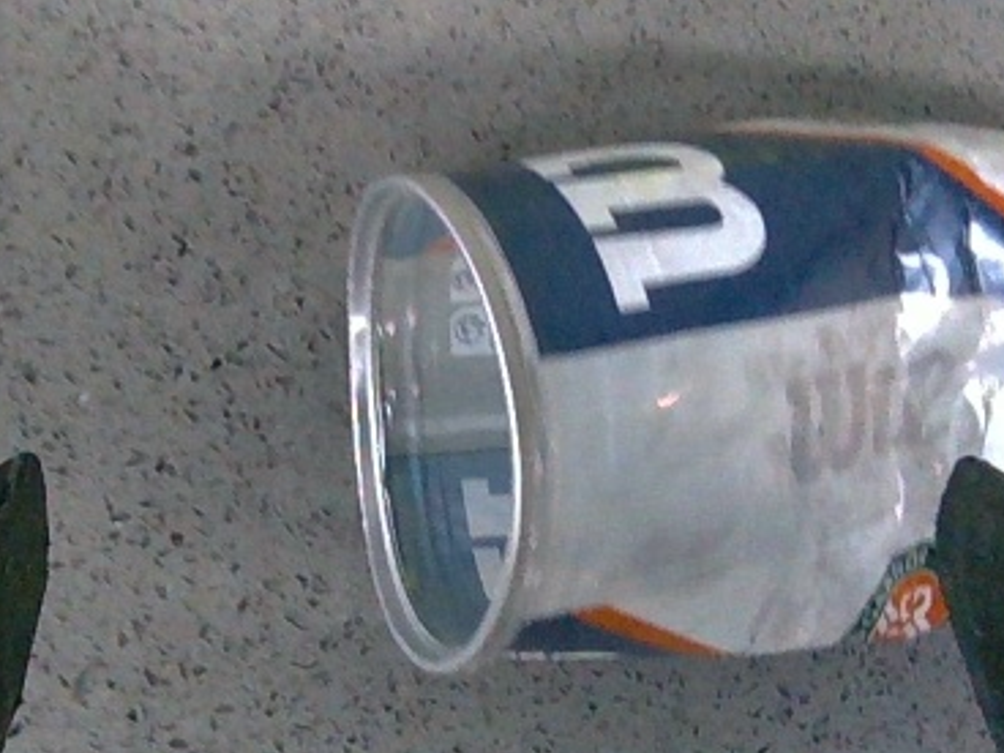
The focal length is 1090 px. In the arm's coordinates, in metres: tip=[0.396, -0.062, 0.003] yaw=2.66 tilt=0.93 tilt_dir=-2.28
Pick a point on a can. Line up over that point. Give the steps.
Can: at (672, 383)
Going straight down, the gripper lands at: (262, 591)
Error right in the picture ≈ 0.036 m
Error up in the picture ≈ 0.020 m
Picture right, in the arm's axes = (cos(yaw), sin(yaw)) = (cos(2.66), sin(2.66)) = (-0.886, 0.463)
Picture up, in the arm's axes = (-sin(yaw), cos(yaw)) = (-0.463, -0.886)
Move = error right × picture right + error up × picture up = 0.036 × (-0.886, 0.463) + 0.020 × (-0.463, -0.886) = (-0.041, -0.001) m
Goal = tip + move = (0.396, -0.062) + (-0.041, -0.001) = (0.355, -0.063) m
Distance to move = √((-0.041)² + (-0.001)²) = 0.041 m
Lined up to begin with (within 0.02 m)? 0.041 ≥ 0.02, so no
